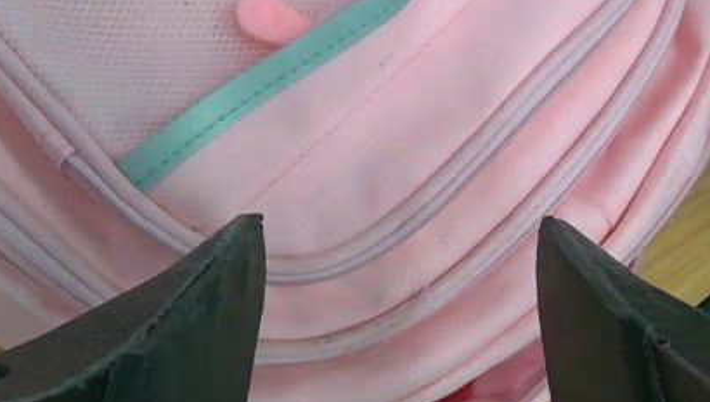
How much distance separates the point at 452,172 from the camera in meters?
0.205

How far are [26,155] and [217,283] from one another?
10.4 centimetres

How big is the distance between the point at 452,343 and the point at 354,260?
42mm

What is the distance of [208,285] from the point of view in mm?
108

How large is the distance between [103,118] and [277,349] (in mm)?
73

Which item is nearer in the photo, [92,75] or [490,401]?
[92,75]

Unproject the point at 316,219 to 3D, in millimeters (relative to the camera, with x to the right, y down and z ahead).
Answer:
(-10, 4, 198)

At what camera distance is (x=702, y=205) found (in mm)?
433

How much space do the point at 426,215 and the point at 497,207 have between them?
0.024m

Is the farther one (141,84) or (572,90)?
(572,90)

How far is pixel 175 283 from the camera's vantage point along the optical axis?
0.354ft

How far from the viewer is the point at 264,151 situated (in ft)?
0.637

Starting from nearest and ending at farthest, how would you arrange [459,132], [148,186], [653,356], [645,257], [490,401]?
[653,356]
[148,186]
[459,132]
[490,401]
[645,257]

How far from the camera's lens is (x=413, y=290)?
209mm

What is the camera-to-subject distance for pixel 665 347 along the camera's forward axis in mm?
83

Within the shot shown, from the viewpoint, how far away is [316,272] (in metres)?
0.198

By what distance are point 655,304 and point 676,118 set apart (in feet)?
0.565

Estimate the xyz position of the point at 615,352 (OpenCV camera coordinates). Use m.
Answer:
(0.033, 0.019, 0.093)

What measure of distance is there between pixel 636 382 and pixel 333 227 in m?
0.121

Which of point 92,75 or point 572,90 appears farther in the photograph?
point 572,90

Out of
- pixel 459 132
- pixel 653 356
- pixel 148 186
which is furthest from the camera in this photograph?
pixel 459 132

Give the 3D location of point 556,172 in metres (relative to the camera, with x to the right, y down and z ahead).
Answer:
(0.060, -0.009, 0.219)

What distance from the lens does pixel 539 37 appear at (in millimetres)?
215
